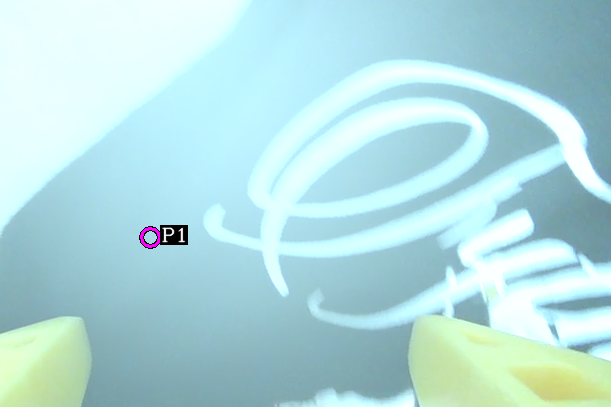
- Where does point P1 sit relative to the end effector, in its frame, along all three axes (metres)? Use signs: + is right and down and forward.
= (-0.02, -0.02, 0.01)
